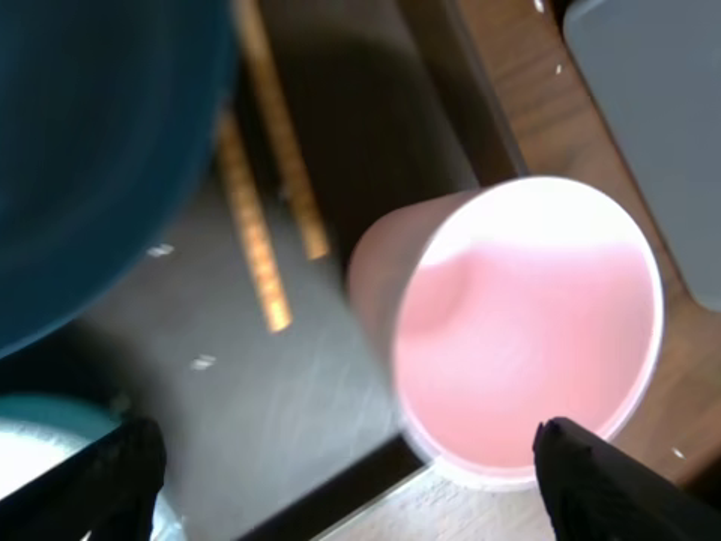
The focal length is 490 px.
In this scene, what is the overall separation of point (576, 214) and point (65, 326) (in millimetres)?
170

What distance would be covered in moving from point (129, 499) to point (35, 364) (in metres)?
0.117

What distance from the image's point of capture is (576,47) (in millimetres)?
201

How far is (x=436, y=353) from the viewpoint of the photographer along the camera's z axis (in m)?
0.190

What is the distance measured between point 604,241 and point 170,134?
12.5cm

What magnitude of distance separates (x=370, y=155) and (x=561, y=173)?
0.086m

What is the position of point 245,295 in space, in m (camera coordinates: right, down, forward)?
(-0.044, 0.009, 0.184)

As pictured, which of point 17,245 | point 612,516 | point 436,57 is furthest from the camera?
point 436,57

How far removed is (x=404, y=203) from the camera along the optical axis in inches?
7.64

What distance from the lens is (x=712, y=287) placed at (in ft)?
0.740

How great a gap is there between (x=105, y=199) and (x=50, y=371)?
6.8 centimetres

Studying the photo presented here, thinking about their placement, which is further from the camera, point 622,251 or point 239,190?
point 239,190

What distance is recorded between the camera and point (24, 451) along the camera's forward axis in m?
0.139

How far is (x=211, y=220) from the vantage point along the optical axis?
177mm

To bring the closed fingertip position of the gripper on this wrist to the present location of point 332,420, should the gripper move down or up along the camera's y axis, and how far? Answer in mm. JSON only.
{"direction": "down", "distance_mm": 28}

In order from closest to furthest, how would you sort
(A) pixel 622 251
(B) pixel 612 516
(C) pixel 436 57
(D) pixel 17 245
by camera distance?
(B) pixel 612 516 → (A) pixel 622 251 → (D) pixel 17 245 → (C) pixel 436 57

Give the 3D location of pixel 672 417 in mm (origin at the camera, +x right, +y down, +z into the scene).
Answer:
(161, 76, 252)

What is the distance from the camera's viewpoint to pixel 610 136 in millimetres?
215

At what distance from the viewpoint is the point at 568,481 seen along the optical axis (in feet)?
0.280

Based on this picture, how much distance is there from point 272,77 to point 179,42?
0.120 ft

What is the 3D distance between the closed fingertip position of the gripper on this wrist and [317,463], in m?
0.119

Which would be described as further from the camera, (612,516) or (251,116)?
(251,116)

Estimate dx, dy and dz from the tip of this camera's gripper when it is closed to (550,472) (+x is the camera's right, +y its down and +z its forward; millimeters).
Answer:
(39, 5, -2)

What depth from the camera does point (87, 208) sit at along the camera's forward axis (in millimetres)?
158

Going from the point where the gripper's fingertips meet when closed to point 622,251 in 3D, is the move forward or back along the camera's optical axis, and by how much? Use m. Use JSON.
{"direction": "forward", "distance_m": 0.031}

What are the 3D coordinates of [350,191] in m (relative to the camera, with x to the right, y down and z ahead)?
(-0.004, -0.030, 0.188)
